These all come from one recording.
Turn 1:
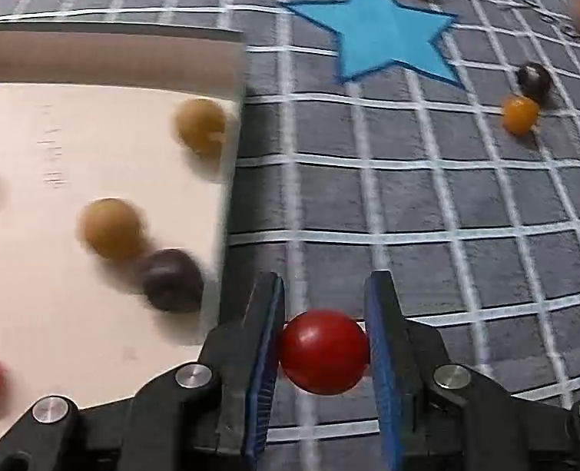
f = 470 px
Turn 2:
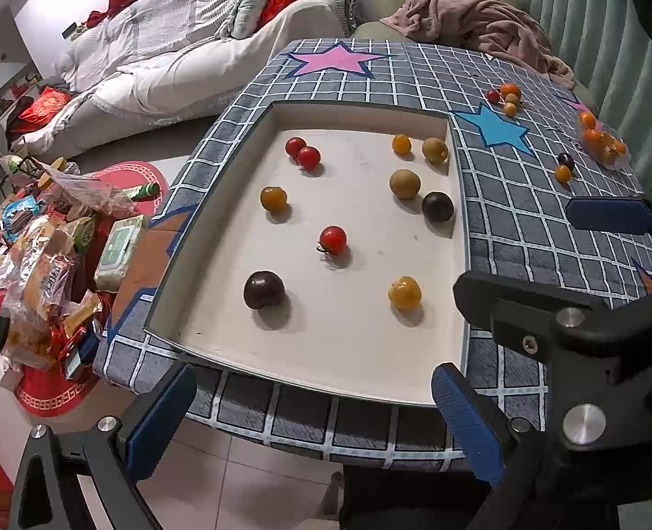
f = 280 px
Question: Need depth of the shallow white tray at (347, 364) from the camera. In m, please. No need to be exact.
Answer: 0.18

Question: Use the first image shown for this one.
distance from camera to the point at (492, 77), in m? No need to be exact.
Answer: 0.28

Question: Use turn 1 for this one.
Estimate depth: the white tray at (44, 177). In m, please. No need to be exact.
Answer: 0.21

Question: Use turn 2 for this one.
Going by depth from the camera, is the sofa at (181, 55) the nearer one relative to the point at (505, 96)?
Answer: no

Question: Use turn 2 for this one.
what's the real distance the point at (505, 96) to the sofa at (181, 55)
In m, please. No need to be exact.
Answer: 1.30

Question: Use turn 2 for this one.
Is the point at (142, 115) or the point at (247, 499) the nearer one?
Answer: point at (247, 499)

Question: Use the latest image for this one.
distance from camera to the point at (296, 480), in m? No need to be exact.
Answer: 0.56

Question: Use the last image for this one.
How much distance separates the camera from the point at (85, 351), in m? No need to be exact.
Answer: 0.33

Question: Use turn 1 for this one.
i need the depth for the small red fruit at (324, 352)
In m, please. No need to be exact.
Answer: 0.11

